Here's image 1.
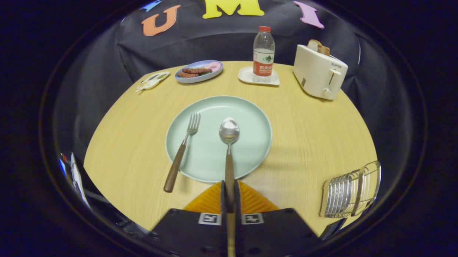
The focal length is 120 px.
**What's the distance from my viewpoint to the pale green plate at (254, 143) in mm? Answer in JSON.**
{"result_mm": 216}

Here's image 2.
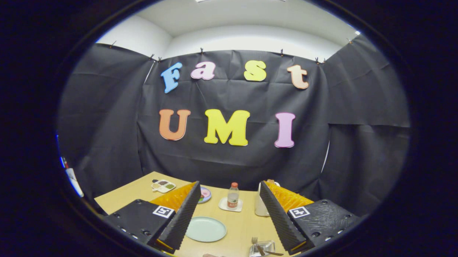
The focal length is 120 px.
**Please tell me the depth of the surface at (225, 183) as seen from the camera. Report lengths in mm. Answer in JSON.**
{"result_mm": 893}

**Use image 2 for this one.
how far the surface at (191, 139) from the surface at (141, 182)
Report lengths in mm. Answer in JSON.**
{"result_mm": 627}

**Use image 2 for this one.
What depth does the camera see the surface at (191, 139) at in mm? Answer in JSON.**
{"result_mm": 960}

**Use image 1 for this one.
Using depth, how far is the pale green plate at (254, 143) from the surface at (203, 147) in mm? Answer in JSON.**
{"result_mm": 97}

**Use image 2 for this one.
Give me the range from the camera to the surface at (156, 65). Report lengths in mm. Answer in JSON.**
{"result_mm": 1064}

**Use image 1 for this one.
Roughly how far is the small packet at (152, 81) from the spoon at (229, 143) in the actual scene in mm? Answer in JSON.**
{"result_mm": 526}

